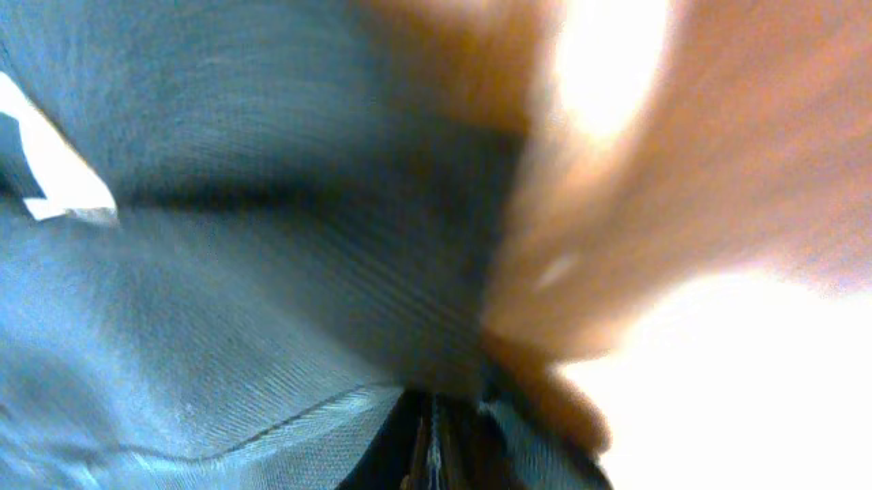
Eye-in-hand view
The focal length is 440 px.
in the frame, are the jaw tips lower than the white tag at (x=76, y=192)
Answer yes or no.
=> yes
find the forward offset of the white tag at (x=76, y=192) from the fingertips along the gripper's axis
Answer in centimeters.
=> 6.1 centimeters
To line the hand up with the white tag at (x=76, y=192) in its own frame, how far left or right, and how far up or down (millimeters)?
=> left: 113 millimeters / up: 28 millimeters
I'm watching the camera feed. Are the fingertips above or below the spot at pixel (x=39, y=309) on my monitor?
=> below
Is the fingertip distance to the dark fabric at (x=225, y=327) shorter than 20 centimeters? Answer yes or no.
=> yes
